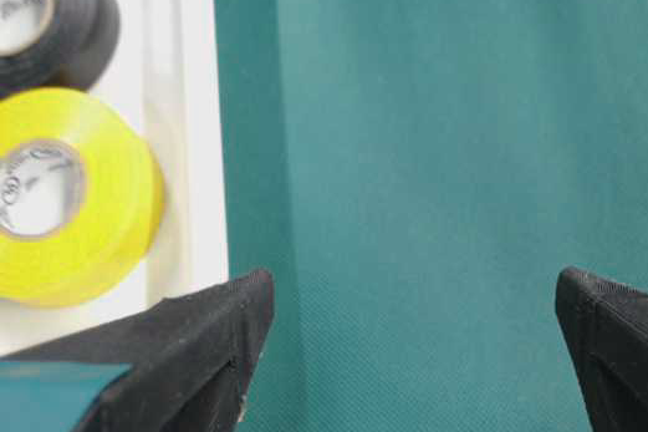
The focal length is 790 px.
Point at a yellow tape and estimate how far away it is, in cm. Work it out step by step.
Pixel: (106, 193)
Opposite edges: (81, 93), (81, 301)
Size in pixels = 301 - 93 = 208 px
True size ≈ 7.3 cm
Distance from the camera = focal length × true size / size in pixels = 790 × 7.3 / 208 = 27.7 cm
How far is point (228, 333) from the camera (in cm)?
14.0
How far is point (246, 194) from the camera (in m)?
0.284
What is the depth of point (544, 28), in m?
0.290
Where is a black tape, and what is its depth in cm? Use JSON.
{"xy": [70, 56], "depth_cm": 28.4}
